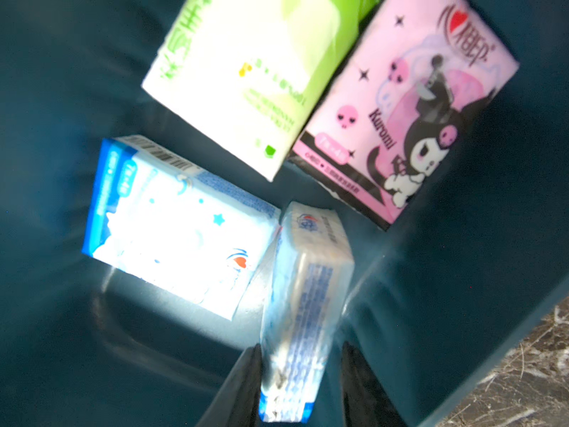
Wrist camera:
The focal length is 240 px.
**Question:** As seen in the photo, which lies farther from the camera: the point at (165, 131) or the point at (88, 67)? Answer in a sentence.
**Answer:** It would be the point at (165, 131).

**Question:** Taking depth into account, what's the distance between the point at (313, 332) and the point at (390, 230) (m)? Tell me briefly.
**Answer:** Roughly 0.071 m.

**Question:** Is the gap between the camera and the point at (390, 230) smaller than 0.063 m? Write 1 for yes and 0 for no.
**Answer:** 0

